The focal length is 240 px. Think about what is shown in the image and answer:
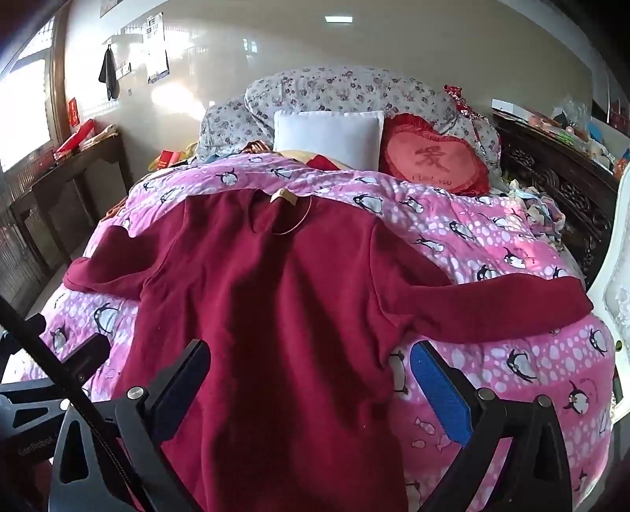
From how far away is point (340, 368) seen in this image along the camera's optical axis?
0.690ft

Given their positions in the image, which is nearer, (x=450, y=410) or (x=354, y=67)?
(x=450, y=410)

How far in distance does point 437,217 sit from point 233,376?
409 mm

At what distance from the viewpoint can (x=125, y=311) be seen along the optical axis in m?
0.273

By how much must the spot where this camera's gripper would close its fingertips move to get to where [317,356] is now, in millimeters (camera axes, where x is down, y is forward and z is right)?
(43, 87, 6)

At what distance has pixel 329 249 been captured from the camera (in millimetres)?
301

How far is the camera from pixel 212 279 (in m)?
0.295

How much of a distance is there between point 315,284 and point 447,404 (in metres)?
0.213

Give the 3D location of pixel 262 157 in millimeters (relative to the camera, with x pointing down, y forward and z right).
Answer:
(-289, 558, -121)

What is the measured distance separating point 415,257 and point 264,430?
9.93 inches

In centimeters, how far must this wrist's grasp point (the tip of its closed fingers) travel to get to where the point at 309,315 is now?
11.9

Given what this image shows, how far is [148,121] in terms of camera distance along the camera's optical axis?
3.638ft

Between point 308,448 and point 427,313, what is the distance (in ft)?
0.559

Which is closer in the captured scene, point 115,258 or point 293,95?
point 115,258

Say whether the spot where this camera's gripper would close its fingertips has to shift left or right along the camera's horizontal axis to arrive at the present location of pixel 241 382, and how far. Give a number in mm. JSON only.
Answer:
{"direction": "left", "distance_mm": 64}

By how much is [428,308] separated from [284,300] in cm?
15.5

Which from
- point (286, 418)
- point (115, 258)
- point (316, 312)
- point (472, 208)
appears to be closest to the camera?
point (286, 418)

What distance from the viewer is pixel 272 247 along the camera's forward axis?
30.0 centimetres

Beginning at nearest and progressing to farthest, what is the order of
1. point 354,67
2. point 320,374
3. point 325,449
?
point 325,449
point 320,374
point 354,67

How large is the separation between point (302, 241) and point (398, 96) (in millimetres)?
808

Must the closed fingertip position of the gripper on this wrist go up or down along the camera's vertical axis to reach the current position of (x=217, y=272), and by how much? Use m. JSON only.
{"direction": "up", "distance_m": 0.035}

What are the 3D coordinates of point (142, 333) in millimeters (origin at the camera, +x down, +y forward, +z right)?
(76, 235, -204)

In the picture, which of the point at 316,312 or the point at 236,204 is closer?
the point at 316,312

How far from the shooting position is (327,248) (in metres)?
0.303

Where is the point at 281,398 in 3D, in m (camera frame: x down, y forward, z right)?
(0.114, 0.195, -0.026)

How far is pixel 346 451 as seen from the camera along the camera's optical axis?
0.156 metres

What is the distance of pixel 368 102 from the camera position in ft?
2.387
